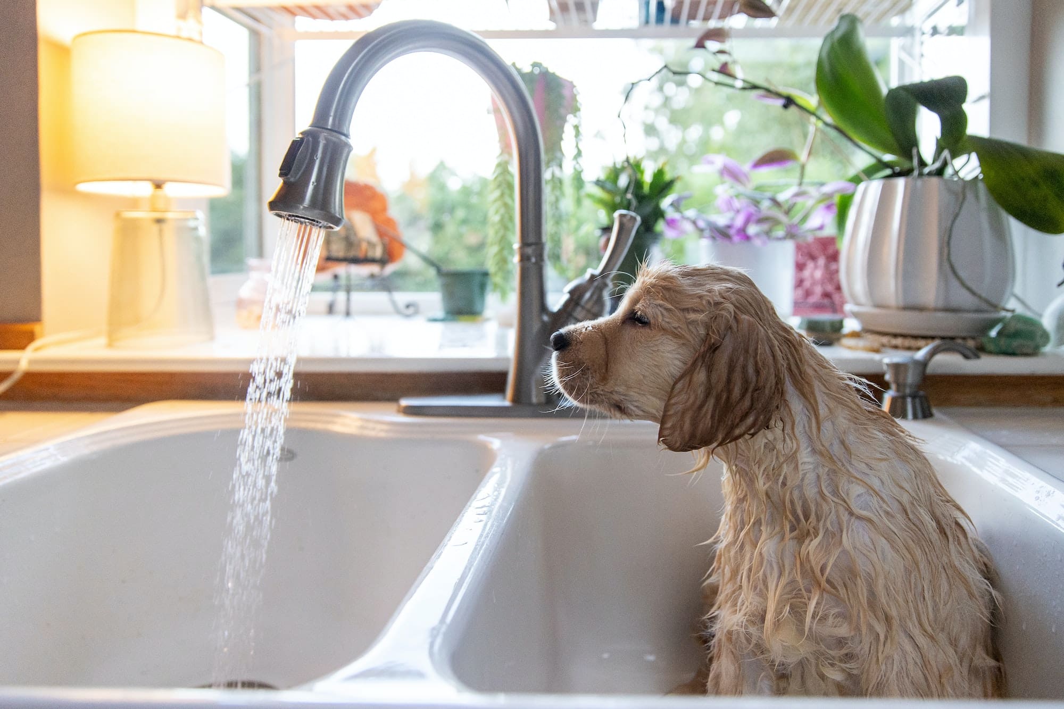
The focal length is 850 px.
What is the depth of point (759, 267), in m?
1.455
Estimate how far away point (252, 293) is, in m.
1.520
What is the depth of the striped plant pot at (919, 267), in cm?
105.9
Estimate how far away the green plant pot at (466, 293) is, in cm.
160.6
